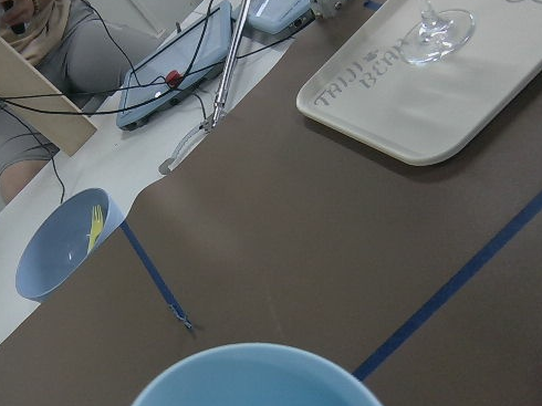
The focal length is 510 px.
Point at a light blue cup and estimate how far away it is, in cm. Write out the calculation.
Location: (56, 249)
Opposite edges: (17, 288), (109, 195)
Size in pixels = sqrt((109 - 17)^2 + (288 - 195)^2) = 131 px
True size: about 19.4 cm
Depth = focal length * true size / size in pixels = 510 * 19.4 / 131 = 75.5 cm
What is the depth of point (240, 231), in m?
0.519
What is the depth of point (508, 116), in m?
0.402
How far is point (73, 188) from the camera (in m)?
1.089
